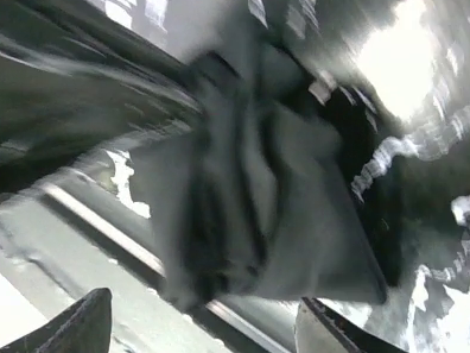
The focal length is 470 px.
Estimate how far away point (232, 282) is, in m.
0.181
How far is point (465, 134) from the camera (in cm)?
12.0
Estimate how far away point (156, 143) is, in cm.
16.6
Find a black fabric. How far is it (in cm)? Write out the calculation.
Position in the image: (246, 191)
Opposite edges: (202, 56), (278, 298)
Span in pixels = √((278 - 202)² + (298 - 56)²) = 254 px
Actual span ≈ 9.2 cm
Distance from the camera = focal length × actual span / span in pixels = 470 × 9.2 / 254 = 17.0 cm
